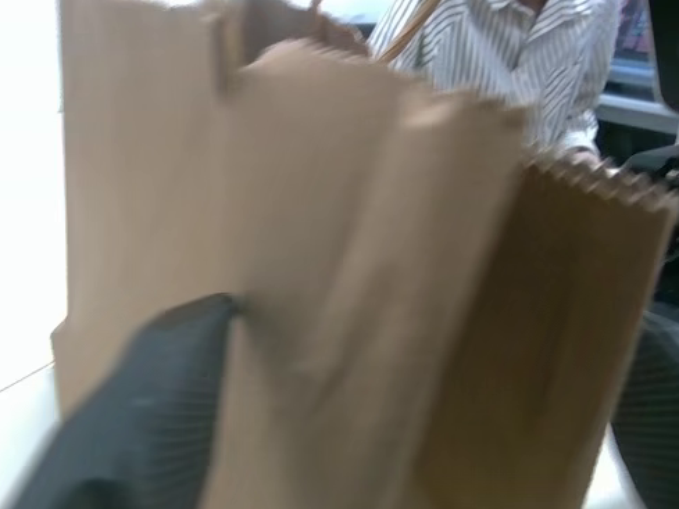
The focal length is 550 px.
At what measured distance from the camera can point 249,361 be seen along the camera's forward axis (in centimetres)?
9.3

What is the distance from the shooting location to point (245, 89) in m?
0.09

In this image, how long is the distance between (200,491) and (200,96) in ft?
0.22

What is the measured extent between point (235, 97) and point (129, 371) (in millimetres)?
49

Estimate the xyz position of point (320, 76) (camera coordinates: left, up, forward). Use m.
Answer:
(0.003, 0.026, 0.080)

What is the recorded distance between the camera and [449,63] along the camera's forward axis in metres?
0.92

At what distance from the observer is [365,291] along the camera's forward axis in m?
0.07

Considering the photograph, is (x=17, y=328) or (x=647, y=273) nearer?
(x=647, y=273)

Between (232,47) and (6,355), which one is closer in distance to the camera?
(232,47)

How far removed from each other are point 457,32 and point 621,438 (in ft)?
3.05

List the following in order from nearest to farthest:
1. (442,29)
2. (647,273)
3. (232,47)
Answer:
(647,273) → (232,47) → (442,29)

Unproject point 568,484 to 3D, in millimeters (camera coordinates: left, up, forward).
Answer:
(-33, -33, 78)

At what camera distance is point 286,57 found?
8.3cm

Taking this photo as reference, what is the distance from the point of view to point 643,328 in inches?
2.92

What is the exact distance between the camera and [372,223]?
7.4 cm

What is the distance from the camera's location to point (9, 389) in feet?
0.89

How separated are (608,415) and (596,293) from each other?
1.9 cm

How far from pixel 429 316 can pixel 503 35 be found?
953 mm

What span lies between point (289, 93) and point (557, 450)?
66mm

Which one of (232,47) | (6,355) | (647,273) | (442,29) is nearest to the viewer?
(647,273)

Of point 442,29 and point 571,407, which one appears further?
point 442,29

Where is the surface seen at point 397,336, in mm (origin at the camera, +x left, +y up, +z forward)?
(-8, -11, 72)

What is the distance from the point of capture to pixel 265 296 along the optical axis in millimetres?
92
